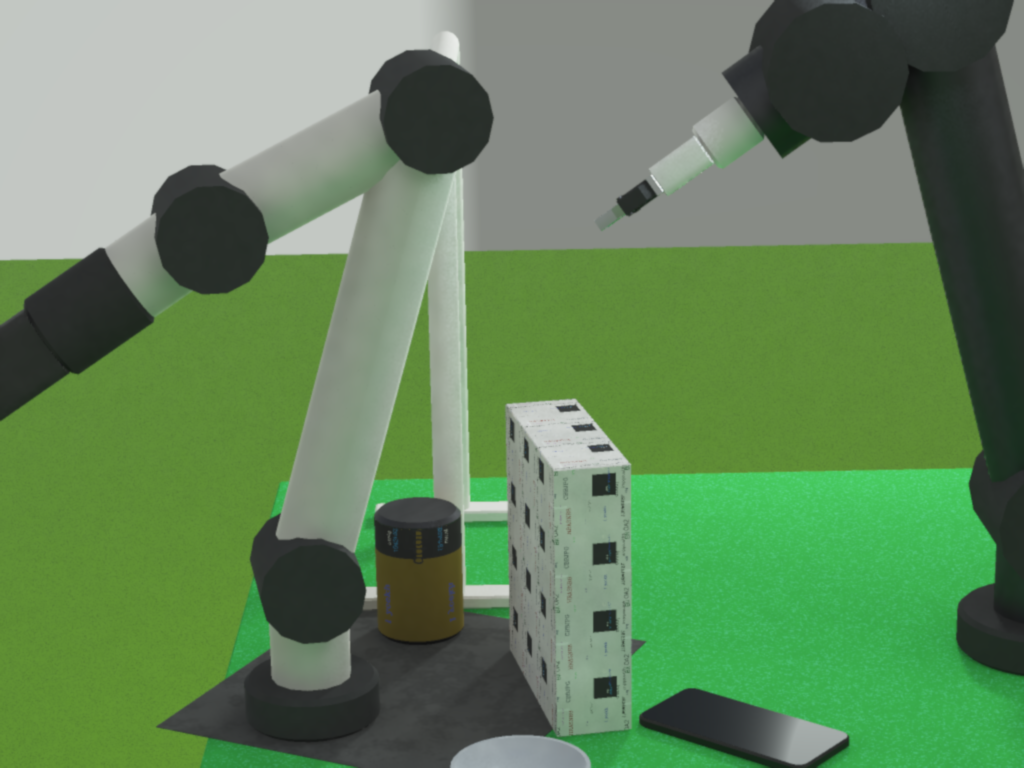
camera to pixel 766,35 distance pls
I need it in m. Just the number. 1.75
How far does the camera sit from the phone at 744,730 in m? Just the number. 1.74
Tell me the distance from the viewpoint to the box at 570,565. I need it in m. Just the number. 1.71
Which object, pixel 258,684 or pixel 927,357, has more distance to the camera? pixel 927,357
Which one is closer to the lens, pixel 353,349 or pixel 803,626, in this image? pixel 353,349
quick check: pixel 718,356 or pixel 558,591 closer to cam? pixel 558,591
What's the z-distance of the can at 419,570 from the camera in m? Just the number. 1.91
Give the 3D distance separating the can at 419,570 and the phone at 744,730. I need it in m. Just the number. 0.32
